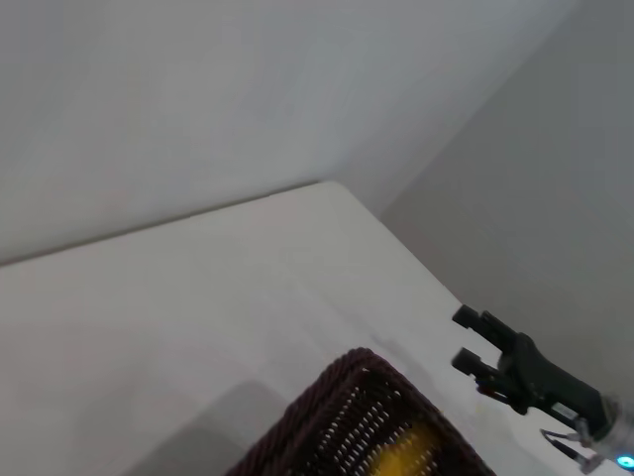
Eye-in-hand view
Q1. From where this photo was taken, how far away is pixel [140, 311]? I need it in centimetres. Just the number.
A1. 44.0

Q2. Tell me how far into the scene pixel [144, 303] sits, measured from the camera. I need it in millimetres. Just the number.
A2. 447

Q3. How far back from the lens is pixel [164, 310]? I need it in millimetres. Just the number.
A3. 455

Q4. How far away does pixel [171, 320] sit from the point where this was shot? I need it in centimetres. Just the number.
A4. 45.2

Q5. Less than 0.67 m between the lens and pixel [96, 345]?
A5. yes

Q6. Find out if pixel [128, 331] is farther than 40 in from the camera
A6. no

